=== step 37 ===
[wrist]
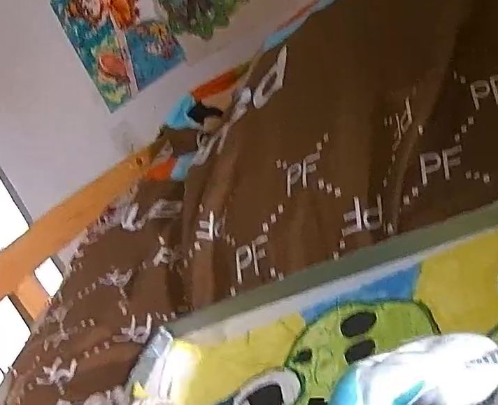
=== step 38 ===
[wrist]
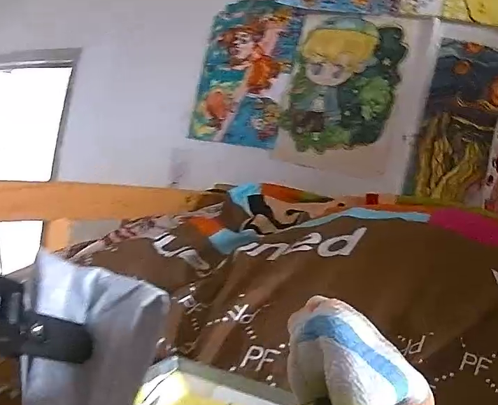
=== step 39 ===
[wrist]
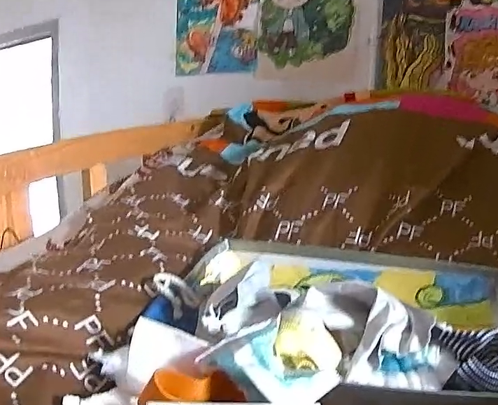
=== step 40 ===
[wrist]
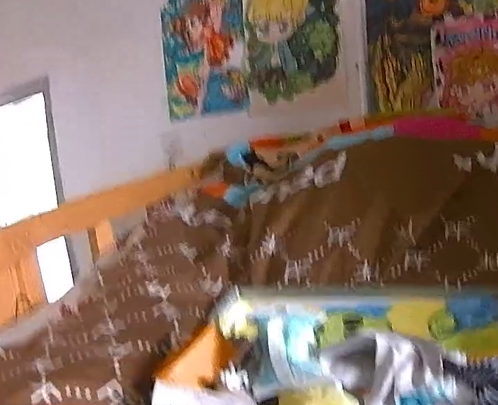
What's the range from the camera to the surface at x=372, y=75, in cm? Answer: 120 cm.
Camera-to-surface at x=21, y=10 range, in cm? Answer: 163 cm.
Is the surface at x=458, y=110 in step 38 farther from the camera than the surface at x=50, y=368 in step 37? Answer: Yes.
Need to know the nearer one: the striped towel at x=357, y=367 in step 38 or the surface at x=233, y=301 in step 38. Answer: The striped towel at x=357, y=367 in step 38.
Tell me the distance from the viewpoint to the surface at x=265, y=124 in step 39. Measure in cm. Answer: 115 cm.
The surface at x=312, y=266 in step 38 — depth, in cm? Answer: 63 cm.
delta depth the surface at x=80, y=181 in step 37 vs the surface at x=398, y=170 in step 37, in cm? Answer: 94 cm.
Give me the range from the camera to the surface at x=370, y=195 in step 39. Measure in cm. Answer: 71 cm.
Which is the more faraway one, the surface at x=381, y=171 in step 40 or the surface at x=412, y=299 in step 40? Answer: The surface at x=381, y=171 in step 40.
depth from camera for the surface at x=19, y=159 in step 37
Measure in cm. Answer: 136 cm.
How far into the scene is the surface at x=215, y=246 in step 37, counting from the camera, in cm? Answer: 45 cm.
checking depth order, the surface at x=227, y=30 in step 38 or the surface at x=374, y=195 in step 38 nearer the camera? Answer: The surface at x=374, y=195 in step 38.
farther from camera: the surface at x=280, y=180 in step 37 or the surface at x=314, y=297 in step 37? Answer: The surface at x=280, y=180 in step 37.
